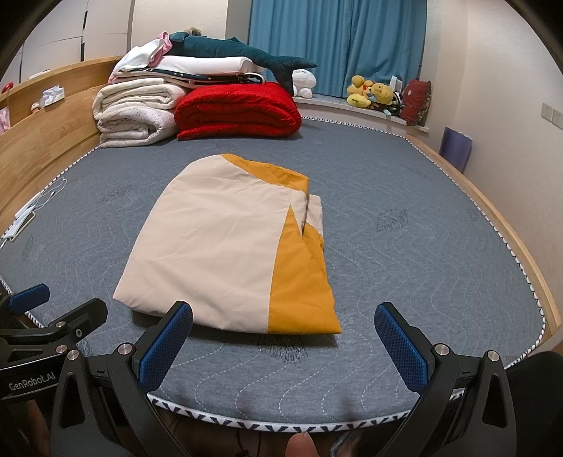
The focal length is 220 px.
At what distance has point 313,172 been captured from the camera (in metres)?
0.629

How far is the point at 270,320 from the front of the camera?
8.96 inches

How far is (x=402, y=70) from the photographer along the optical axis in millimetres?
1364

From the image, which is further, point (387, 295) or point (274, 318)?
point (387, 295)

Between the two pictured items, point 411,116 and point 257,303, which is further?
point 411,116

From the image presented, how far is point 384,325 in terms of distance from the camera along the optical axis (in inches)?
3.97

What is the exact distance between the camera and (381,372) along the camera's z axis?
21.9 cm

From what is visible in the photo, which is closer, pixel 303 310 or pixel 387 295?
pixel 303 310

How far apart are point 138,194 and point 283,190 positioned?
39.5 centimetres

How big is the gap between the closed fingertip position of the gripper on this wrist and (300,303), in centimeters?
12.1

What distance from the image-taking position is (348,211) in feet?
1.570

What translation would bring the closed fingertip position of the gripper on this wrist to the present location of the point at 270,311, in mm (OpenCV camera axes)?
(-15, 45, 102)

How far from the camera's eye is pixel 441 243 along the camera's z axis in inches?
16.58

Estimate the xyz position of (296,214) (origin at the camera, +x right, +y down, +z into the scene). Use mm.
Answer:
(23, -39, 356)

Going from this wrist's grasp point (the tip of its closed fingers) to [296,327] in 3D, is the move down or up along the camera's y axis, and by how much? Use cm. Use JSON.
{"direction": "down", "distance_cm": 6.2}

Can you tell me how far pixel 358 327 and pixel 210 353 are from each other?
0.199 metres

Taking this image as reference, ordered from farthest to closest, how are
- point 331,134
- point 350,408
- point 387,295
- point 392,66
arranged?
point 392,66 → point 331,134 → point 387,295 → point 350,408

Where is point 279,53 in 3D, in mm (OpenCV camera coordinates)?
(-28, -1696, 1461)

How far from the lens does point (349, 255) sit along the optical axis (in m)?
0.377

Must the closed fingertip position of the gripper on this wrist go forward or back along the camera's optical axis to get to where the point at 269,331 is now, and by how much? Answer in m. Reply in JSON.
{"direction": "forward", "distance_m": 0.097}

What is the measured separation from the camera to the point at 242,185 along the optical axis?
402 mm

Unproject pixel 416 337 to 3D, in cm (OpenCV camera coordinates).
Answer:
(6.0, 4.5, 7.7)

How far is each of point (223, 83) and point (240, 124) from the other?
0.825 ft

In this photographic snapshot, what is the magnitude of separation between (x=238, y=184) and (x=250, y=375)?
327 mm

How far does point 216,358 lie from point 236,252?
5.47 inches

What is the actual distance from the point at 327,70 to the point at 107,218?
6.810 feet

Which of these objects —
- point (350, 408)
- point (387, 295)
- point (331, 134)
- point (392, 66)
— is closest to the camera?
point (350, 408)
